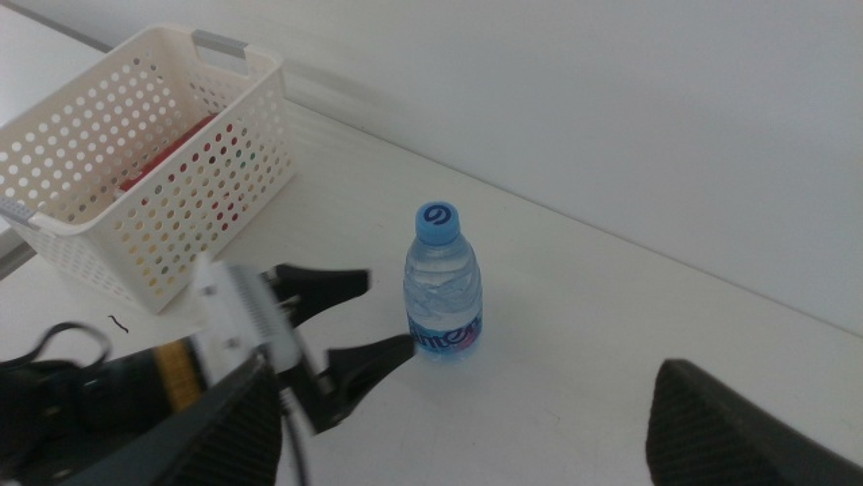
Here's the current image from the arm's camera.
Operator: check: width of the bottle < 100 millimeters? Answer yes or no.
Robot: yes
